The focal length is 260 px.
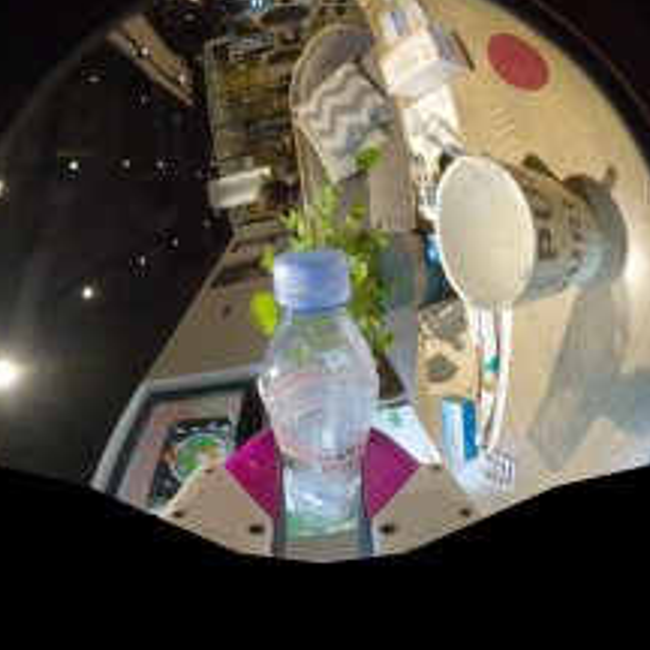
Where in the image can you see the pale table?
[573,380]

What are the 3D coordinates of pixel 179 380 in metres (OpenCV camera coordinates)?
(-1.136, 0.435, 1.792)

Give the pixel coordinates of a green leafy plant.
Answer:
[338,230]

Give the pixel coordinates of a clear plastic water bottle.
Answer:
(317, 374)

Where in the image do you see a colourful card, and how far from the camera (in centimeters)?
(191, 446), 131.6 centimeters

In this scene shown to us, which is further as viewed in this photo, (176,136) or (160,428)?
(176,136)

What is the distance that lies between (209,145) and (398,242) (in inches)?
246.54

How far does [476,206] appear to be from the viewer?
124mm

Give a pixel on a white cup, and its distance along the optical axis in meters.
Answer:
(504, 230), 0.110 meters

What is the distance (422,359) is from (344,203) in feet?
3.371

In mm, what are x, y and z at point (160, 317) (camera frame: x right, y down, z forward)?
(-2102, -94, 2902)

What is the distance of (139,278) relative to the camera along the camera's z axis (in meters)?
2.607

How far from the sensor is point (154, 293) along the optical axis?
9.482 ft

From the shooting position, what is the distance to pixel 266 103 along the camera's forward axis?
13.694ft

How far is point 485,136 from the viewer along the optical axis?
18.9cm

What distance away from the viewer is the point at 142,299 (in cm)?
263.6

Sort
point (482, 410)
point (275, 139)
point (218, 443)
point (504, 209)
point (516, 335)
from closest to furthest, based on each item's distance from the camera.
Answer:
point (504, 209) < point (516, 335) < point (482, 410) < point (218, 443) < point (275, 139)

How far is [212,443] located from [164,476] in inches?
15.59

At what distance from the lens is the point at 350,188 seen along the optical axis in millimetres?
1231

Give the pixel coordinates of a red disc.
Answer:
[519, 61]

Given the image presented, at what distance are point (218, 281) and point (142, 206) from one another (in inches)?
68.80

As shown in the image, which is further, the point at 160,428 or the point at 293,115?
the point at 160,428

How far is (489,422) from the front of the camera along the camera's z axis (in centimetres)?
30.2
